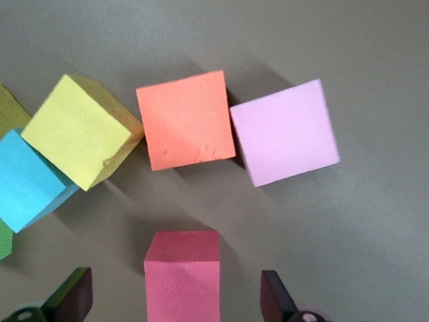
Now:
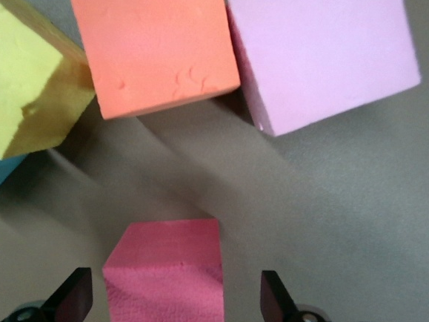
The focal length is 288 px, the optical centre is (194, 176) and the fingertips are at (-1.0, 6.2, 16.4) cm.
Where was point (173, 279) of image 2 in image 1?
[188, 270]
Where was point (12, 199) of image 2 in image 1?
[73, 210]
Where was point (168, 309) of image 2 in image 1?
[184, 289]
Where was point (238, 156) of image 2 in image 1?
[234, 190]
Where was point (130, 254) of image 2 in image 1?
[159, 253]
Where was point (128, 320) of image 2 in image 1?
[157, 295]
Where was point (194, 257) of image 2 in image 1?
[202, 256]
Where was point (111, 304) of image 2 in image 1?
[147, 284]
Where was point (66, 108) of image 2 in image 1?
[122, 156]
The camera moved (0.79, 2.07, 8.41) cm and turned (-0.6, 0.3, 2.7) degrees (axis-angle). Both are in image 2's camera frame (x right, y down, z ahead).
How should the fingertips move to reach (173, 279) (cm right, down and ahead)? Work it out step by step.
Match in image 1: (188, 270)
Lens distortion: small
Corrected for the turn = (188, 270) rotated by (0.6, -0.3, -2.7) degrees = (191, 267)
Disparity in x = 191 - 173 = 18 px
Pixels from centre = 191 - 194 = -3 px
Depth = (focal length × move right - pixels from centre × move ahead) / disparity = (288 × 0.79 - (-3) × 8.41) / 18 = (227.52 - (-25.23)) / 18 = 252.75 / 18 = 14.0 cm
Right of the camera = (x - centre x) × depth / focal length = (173 - 194) × 14.0 / 288 = -1.0 cm
Down from the camera = (y - centre y) × depth / focal length = (279 - 176) × 14.0 / 288 = 5.0 cm
From the fingertips = (right, down, depth) - fingertips = (-1.0, 5.0, 14.0) - (-1.0, 6.2, 16.4) = (0.0, -1.2, -2.4) cm
Would the fingertips close on that exact spot? maybe
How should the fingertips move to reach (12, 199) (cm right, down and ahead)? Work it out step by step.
Match in image 1: (73, 210)
Lens distortion: small
Corrected for the turn = (73, 210) rotated by (0.6, -0.3, -2.7) degrees = (73, 213)
Disparity in x = 73 - 12 = 61 px
Pixels from centre = 73 - 194 = -121 px
Depth = (focal length × move right - pixels from centre × move ahead) / disparity = (288 × 0.79 - (-121) × 8.41) / 61 = (227.52 - (-1017.61)) / 61 = 1245.13 / 61 = 20.4 cm
Right of the camera ≈ -13.0 cm
Down from the camera ≈ 1.7 cm
From the fingertips = (right, down, depth) - fingertips = (-13.0, 1.7, 20.4) - (-1.0, 6.2, 16.4) = (-12.0, -4.5, 4.0) cm
Would the fingertips close on that exact spot? no
